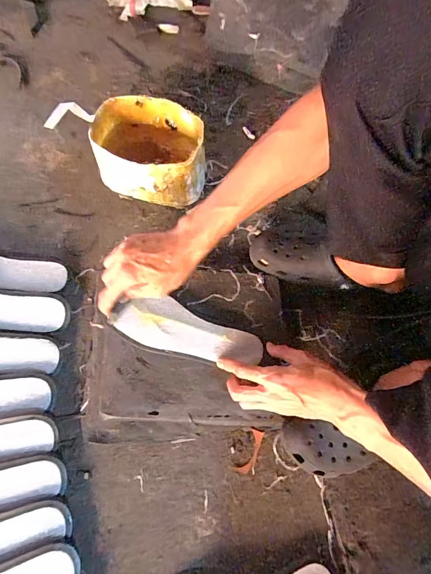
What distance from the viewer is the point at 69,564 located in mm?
439

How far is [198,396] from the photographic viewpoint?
0.503 meters

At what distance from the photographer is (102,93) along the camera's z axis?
0.785 m

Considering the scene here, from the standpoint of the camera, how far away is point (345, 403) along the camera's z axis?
406 millimetres

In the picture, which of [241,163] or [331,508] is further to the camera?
[331,508]

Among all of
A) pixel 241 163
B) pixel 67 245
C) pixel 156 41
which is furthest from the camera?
pixel 156 41

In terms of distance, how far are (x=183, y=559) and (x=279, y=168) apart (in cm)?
52.3

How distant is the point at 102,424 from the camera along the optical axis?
504mm

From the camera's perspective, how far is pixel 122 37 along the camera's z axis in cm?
81.0

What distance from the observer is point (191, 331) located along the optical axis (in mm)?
519

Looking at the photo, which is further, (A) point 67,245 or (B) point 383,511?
(A) point 67,245

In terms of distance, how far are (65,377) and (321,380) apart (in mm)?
383

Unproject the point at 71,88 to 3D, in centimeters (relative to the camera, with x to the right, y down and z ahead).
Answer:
(-32.4, -44.9, 76.6)

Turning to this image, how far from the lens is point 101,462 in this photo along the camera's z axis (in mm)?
491

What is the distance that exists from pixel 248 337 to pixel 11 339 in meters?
0.360

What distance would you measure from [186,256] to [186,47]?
629 millimetres

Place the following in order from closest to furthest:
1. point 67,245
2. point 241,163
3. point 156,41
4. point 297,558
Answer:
point 241,163
point 297,558
point 67,245
point 156,41

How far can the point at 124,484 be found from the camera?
1.593 ft

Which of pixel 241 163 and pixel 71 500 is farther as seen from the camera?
pixel 71 500

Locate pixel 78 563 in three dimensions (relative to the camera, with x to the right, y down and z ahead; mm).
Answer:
(-179, 360, 441)

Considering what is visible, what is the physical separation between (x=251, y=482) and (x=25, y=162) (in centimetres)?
72.3

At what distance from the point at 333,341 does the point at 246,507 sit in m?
0.276

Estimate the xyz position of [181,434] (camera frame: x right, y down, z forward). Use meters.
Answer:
(-0.052, 0.222, 0.510)
